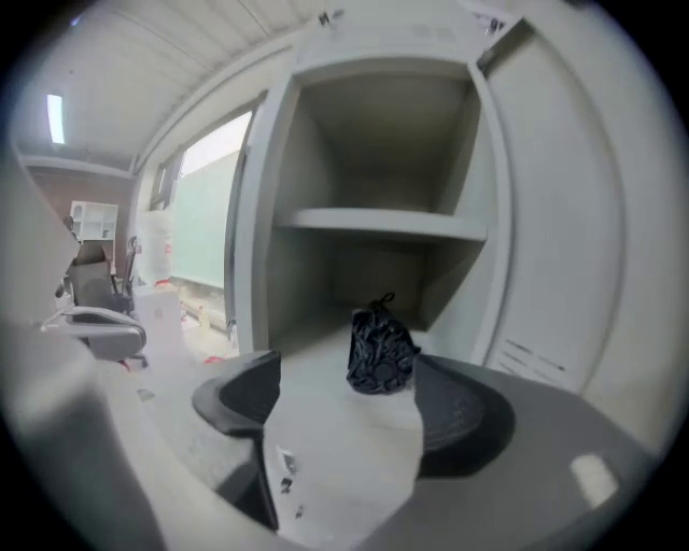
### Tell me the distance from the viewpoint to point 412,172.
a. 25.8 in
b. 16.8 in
b

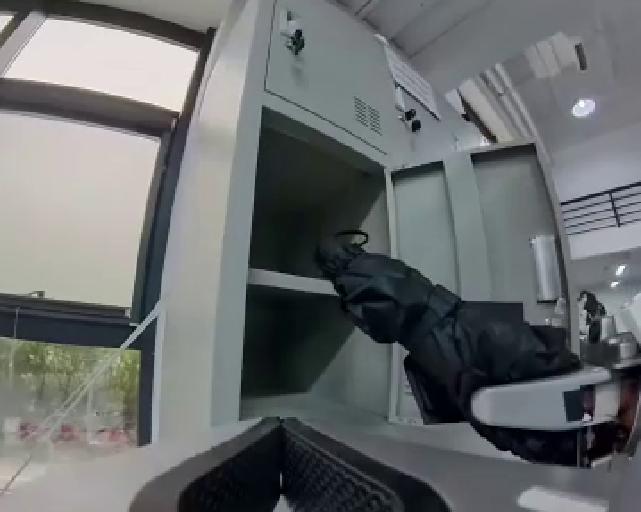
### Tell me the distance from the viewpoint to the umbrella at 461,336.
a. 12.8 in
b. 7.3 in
b

